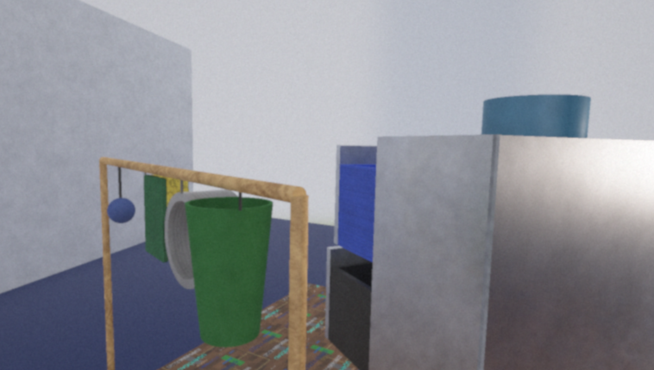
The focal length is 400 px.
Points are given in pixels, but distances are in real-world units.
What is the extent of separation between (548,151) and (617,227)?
0.148 m

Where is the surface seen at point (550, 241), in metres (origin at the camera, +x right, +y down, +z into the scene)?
(0.214, 0.054, 0.391)

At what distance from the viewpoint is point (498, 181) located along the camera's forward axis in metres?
0.350

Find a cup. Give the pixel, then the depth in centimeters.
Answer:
(229, 266), 29.2 centimeters

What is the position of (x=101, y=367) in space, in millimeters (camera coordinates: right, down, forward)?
(-1202, 974, 2056)

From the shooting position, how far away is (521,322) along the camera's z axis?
38.4 cm

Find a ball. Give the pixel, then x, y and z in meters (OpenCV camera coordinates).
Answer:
(121, 210), at (-0.275, 0.035, 0.520)

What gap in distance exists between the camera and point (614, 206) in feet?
1.425

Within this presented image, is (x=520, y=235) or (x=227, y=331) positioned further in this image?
(x=520, y=235)

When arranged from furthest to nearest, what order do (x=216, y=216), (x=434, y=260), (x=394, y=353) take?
(x=394, y=353) → (x=434, y=260) → (x=216, y=216)

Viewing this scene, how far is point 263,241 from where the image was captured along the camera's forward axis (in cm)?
30.8

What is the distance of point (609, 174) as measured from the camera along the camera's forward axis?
0.424 metres

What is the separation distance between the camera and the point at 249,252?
0.297m

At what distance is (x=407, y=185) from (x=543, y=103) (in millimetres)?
170

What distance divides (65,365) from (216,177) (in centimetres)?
240.7

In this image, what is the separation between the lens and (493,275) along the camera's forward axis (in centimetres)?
35.9

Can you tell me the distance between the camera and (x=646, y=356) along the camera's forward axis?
49.9cm

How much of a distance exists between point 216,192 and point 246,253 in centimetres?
10.7

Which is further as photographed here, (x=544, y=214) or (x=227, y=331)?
(x=544, y=214)
